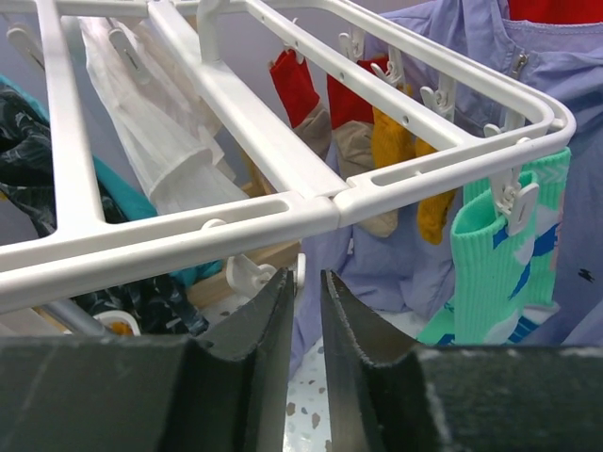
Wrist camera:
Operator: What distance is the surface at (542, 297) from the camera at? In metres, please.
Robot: 0.380 m
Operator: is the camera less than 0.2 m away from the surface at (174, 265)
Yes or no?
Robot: Yes
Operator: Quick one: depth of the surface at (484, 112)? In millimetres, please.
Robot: 347 mm
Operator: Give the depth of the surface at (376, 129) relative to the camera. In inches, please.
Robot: 16.3 in
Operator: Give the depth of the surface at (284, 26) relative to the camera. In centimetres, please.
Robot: 30.1 cm
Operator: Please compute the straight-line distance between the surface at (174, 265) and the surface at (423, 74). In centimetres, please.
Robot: 35.5 cm
